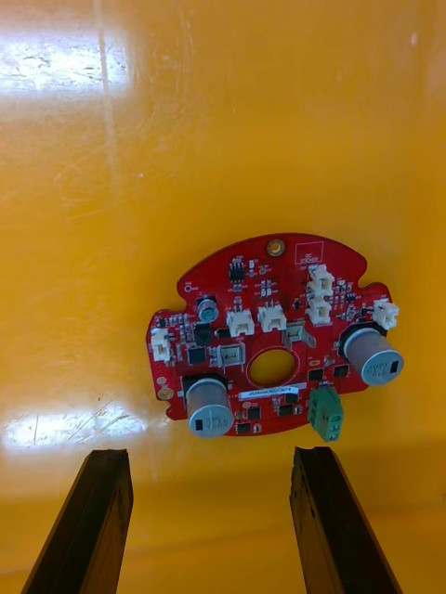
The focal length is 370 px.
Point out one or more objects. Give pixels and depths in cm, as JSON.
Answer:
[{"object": "board", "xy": [273, 340], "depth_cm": 13.5}]

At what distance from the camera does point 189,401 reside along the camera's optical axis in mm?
132

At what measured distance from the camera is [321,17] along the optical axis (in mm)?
111

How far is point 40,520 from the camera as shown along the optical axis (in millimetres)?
155

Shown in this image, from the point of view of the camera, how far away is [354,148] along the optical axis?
124 mm

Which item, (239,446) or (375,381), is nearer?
(375,381)

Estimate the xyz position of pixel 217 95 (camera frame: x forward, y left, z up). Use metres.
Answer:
(0.114, -0.001, 0.060)

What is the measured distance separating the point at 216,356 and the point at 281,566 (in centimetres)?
11.3

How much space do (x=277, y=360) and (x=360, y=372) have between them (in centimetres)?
3.1

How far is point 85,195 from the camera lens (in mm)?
117

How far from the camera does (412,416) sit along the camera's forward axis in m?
0.166

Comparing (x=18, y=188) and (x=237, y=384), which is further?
(x=237, y=384)

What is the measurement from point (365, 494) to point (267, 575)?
0.060 m

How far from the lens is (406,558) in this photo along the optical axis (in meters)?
0.173

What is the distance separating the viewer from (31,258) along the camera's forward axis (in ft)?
0.398

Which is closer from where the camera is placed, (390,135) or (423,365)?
(390,135)

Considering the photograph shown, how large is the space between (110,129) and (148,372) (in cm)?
8.7

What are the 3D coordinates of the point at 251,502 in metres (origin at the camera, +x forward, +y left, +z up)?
(0.169, -0.017, -0.100)
